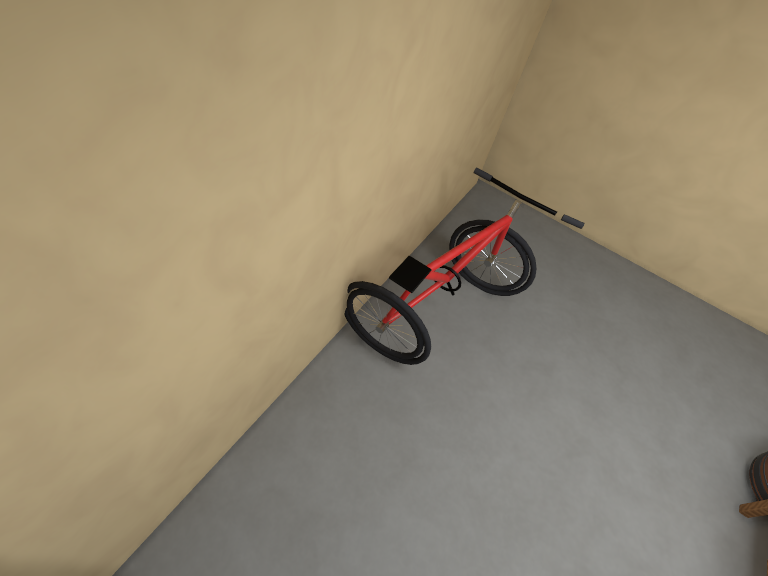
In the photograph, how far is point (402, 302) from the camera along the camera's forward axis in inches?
106.76

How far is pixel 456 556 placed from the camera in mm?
2583

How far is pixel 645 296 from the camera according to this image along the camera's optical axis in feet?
13.548

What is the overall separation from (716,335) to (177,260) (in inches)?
186.00

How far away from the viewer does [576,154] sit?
4.031m

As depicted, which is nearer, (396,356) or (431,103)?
(431,103)

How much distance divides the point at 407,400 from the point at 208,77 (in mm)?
2578

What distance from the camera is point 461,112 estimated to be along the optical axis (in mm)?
2946

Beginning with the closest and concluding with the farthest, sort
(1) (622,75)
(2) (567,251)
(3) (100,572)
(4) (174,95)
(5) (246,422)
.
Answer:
(4) (174,95), (3) (100,572), (5) (246,422), (1) (622,75), (2) (567,251)

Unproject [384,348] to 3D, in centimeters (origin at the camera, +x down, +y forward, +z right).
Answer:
(48.2, 326.5, 0.4)

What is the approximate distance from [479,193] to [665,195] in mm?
1777

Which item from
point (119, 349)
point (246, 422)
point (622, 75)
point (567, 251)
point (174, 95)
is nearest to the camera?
point (174, 95)

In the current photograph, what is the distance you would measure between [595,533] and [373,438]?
5.338 feet

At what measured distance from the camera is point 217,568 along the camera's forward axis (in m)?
2.377

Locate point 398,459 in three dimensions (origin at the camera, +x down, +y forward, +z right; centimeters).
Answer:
(120.3, 287.3, 10.2)

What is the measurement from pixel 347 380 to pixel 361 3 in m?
2.440

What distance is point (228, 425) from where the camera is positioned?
2.511 metres

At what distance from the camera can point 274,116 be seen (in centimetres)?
136.3

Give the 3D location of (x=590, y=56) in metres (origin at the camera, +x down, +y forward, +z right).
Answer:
(-1.956, 3.460, 1.745)

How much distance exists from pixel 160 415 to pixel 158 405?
0.086 metres

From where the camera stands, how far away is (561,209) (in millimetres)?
4490

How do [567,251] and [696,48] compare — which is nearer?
[696,48]

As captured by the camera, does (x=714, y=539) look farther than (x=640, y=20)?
No
